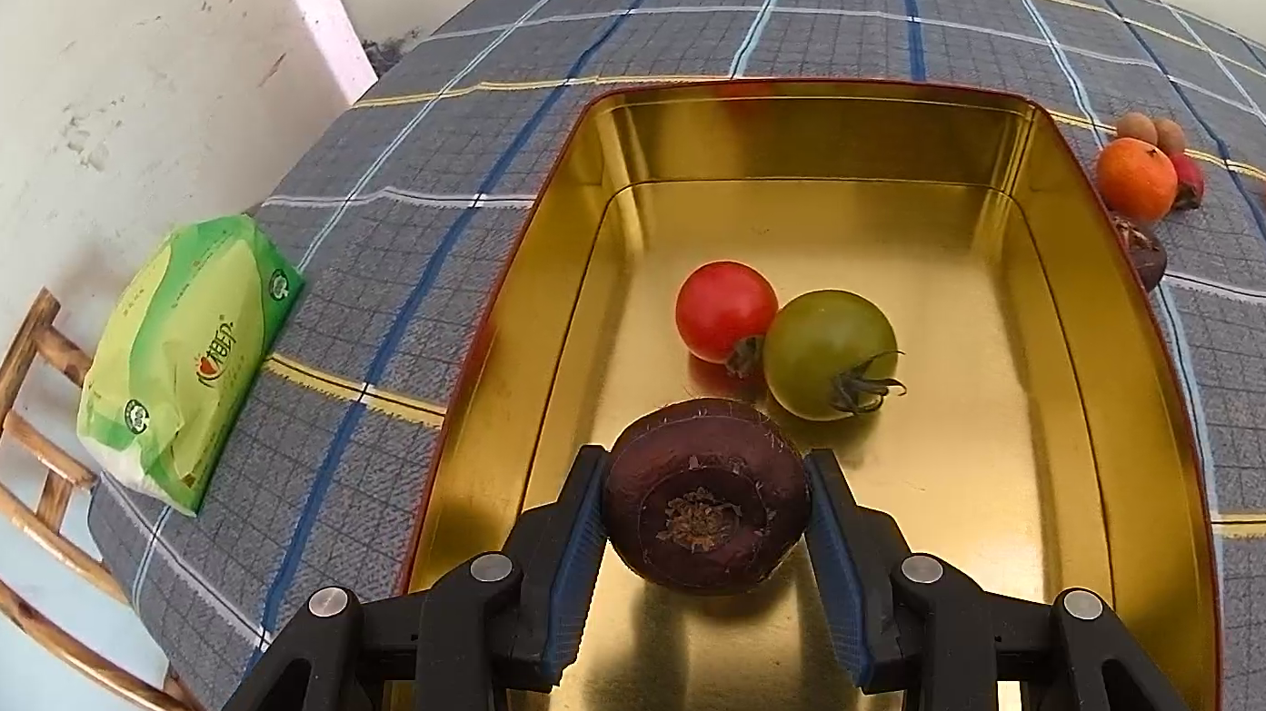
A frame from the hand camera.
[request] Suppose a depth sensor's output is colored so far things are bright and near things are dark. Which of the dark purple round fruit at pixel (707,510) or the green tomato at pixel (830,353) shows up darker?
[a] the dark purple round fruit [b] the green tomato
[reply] [a] the dark purple round fruit
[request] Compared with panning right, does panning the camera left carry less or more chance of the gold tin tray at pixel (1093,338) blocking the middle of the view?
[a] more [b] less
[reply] [b] less
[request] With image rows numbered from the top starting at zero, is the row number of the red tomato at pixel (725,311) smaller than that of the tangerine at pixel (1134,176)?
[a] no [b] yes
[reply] [a] no
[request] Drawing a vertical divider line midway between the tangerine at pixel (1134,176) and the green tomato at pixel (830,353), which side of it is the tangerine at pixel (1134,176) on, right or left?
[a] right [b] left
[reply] [a] right
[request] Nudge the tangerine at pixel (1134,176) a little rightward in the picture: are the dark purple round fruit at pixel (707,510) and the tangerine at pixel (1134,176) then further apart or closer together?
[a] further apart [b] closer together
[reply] [a] further apart
